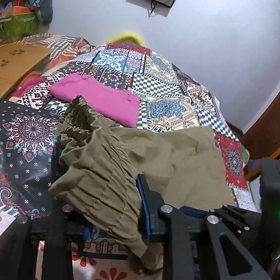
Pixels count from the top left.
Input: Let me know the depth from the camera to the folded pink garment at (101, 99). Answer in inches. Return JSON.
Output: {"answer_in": 15.0}
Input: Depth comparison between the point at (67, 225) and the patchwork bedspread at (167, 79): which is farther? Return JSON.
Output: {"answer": "patchwork bedspread at (167, 79)"}
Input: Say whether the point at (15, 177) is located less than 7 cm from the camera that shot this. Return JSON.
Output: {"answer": false}
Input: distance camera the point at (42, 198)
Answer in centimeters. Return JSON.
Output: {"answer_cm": 16.8}
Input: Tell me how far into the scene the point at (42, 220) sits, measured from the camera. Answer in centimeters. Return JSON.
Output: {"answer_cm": 6.7}
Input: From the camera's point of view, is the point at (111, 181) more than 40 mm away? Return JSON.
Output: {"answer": true}
